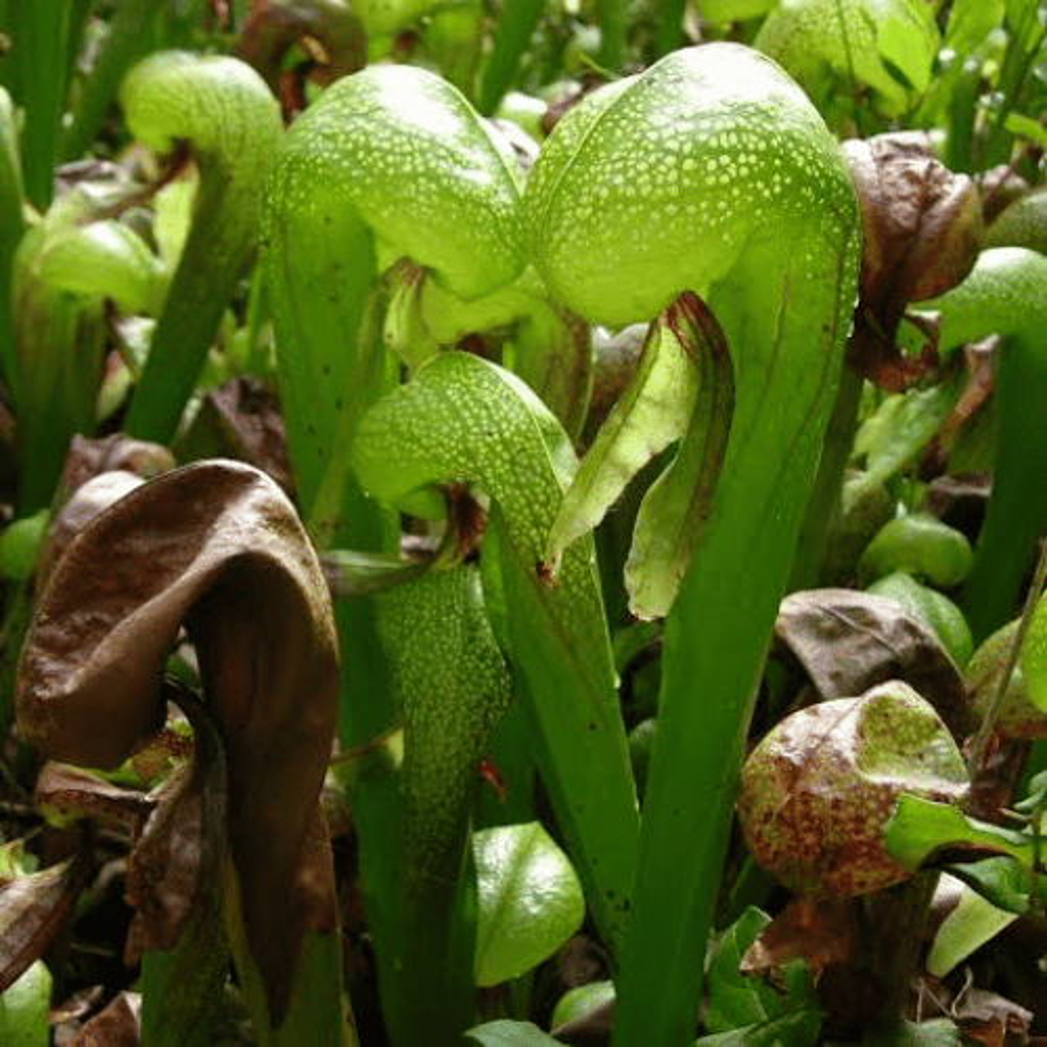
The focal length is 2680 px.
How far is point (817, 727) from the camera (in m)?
0.80
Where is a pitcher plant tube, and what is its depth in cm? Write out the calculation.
Location: (220, 208)
Edge pixels: (170, 438), (216, 57)
Apparent span = √((216 - 170)² + (438 - 57)²) = 384 px
True span ≈ 16.7 cm
Distance from the camera = focal length × true span / apparent span = 2680 × 16.7 / 384 = 116.6 cm
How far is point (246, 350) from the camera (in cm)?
133.3
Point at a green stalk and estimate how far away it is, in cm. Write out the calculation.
Location: (522, 604)
Edge pixels: (438, 357), (622, 939)
Apparent span = √((622 - 438)² + (939 - 357)²) = 610 px
True span ≈ 19.8 cm
Distance from the camera = focal length × true span / apparent span = 2680 × 19.8 / 610 = 87.0 cm
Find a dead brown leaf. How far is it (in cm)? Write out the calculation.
Location: (243, 662)
Edge pixels: (135, 491), (285, 1006)
Apparent span = √((285 - 135)² + (1006 - 491)²) = 536 px
True span ≈ 14.6 cm
Distance from the camera = focal length × true span / apparent span = 2680 × 14.6 / 536 = 73.0 cm
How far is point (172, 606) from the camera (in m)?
0.70
